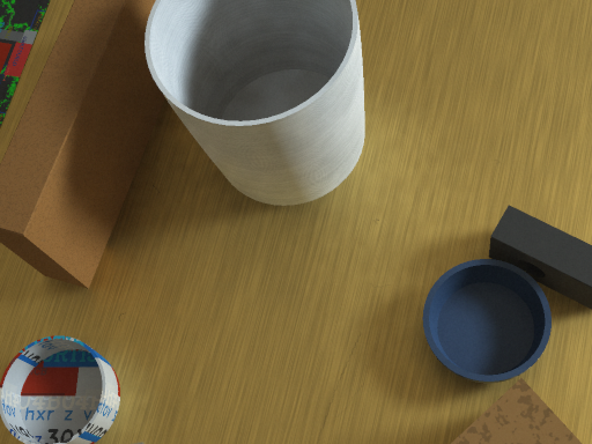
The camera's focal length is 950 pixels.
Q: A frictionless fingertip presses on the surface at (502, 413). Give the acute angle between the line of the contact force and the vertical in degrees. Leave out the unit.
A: 22
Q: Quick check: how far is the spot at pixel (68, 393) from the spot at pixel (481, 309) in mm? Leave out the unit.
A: 242
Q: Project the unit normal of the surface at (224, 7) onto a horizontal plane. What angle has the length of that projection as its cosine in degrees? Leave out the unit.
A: 3
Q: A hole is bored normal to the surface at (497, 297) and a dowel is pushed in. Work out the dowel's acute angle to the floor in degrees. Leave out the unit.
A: 90
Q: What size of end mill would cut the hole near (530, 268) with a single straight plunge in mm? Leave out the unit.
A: 17
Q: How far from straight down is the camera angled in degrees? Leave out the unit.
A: 23
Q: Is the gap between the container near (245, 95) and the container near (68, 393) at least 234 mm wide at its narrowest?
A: No.
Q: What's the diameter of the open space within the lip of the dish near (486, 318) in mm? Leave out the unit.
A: 61
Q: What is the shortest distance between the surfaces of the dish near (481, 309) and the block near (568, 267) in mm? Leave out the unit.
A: 5
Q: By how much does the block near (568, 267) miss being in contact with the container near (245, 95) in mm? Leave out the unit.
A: 94
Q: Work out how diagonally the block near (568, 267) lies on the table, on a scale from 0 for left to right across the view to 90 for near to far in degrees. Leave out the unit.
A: 32
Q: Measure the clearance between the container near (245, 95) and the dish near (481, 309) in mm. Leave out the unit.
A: 87
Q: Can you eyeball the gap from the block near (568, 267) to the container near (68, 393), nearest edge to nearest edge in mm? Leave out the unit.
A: 225
